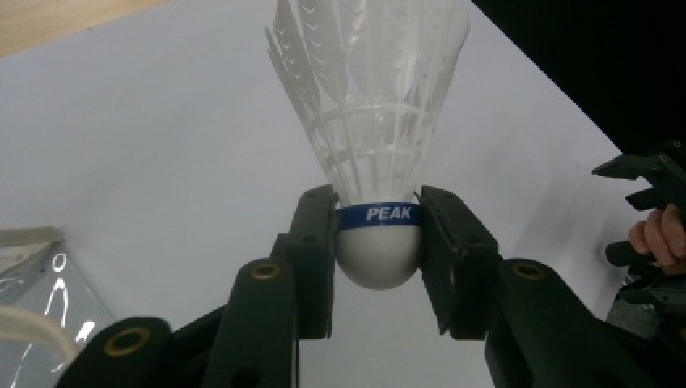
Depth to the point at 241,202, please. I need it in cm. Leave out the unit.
27.3
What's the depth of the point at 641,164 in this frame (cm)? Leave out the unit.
26.6
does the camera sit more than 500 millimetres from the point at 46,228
Nope
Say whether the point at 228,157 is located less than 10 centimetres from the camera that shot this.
Nope
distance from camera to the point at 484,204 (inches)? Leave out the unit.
13.6
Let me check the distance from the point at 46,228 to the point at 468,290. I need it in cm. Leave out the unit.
25.9
